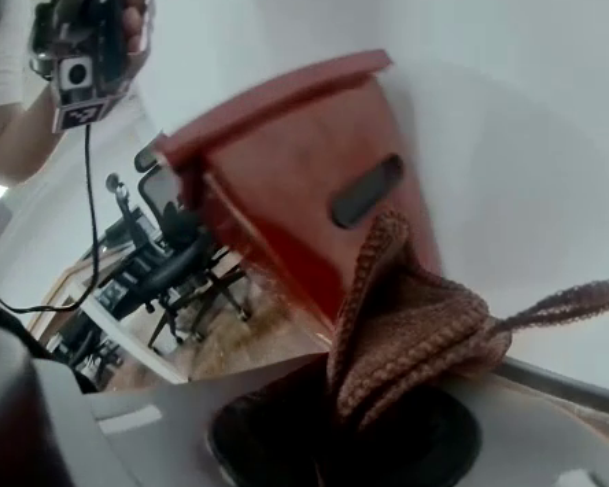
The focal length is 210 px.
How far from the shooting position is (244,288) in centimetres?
126.0

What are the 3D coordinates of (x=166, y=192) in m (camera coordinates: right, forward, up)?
(-0.828, 1.177, 0.305)

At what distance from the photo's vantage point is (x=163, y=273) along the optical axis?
2.946 feet

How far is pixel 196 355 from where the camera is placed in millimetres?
953

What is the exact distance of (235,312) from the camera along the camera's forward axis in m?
1.10

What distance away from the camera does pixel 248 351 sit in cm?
78.6

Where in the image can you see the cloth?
[414, 327]

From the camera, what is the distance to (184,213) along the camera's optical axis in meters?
1.18

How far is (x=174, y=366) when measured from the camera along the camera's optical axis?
0.96 meters

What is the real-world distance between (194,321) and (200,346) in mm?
134

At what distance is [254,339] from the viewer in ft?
2.73

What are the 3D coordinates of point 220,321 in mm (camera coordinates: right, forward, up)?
(-478, 1102, -419)
